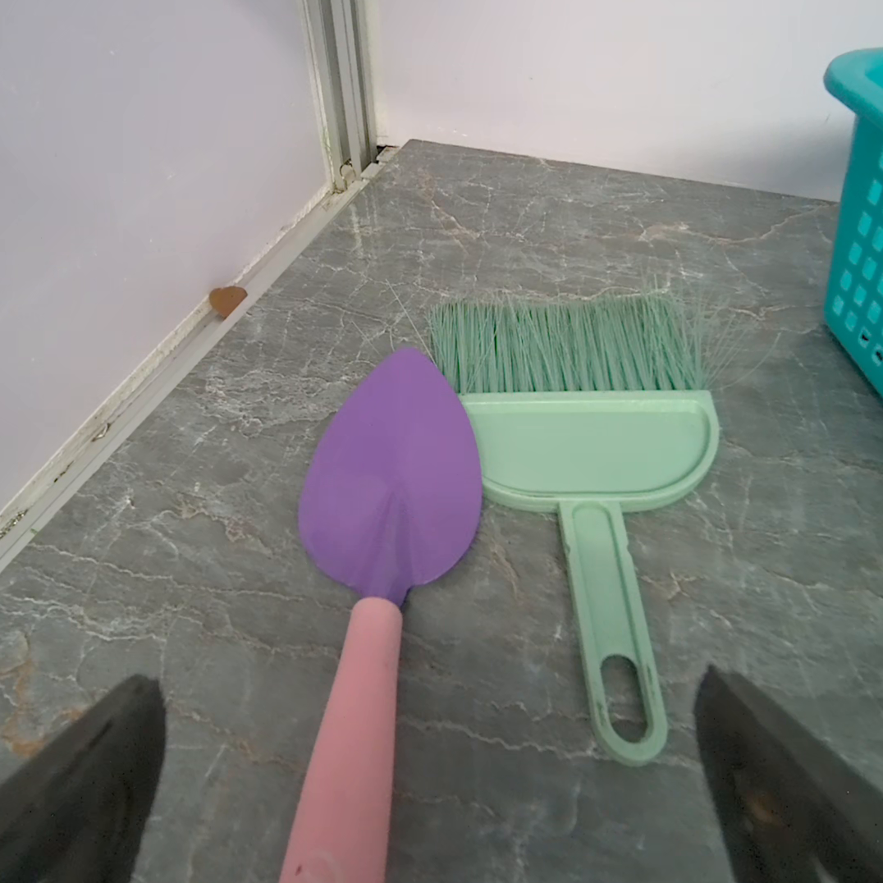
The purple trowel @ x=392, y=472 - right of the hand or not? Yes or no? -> No
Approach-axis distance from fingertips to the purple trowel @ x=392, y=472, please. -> Roughly 13cm
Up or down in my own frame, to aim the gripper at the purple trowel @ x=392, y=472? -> Down
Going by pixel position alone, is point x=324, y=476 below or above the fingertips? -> Above
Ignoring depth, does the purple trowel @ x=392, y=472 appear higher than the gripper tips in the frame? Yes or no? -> Yes
